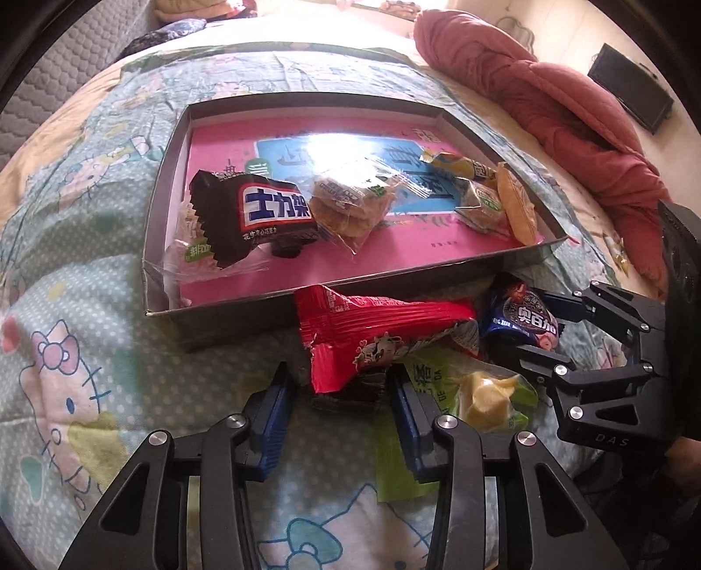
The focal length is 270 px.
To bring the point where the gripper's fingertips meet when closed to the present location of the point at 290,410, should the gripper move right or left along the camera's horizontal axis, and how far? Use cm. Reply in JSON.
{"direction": "left", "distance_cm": 2.2}

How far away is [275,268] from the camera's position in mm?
138

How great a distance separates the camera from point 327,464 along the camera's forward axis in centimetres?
9.9

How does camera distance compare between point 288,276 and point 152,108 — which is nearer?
point 288,276

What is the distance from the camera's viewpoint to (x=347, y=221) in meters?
0.142

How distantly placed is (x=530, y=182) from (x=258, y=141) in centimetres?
36.4

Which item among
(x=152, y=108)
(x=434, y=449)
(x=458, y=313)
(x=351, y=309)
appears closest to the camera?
(x=434, y=449)

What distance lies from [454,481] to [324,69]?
0.531m

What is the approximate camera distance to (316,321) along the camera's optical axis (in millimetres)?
97

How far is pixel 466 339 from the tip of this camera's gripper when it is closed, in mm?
67

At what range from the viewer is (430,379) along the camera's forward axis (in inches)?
5.11

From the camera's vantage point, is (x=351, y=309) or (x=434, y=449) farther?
(x=351, y=309)

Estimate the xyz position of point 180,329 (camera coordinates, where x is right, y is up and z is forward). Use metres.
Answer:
(-0.066, -0.012, 0.094)

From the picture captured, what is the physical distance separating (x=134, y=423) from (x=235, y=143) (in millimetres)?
217

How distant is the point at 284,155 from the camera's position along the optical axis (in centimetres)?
19.2

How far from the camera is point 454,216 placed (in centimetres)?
19.4

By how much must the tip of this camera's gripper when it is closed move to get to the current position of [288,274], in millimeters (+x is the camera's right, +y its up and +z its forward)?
(-29, 48, 8)

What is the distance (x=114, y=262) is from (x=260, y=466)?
0.150 m

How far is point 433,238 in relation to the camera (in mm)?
175

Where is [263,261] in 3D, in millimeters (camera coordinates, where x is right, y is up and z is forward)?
(-43, 21, 138)

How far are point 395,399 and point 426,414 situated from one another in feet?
0.052

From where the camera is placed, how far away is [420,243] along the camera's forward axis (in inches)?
6.67

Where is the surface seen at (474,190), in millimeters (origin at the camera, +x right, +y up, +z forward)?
(99, 84, 179)

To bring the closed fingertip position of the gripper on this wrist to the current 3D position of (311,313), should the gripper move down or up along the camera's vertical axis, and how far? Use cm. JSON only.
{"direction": "up", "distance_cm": 3.0}

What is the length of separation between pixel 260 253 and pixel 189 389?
0.079 meters

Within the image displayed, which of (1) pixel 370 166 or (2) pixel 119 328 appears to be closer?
(2) pixel 119 328

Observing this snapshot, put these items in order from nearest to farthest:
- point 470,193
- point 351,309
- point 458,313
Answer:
point 351,309
point 458,313
point 470,193
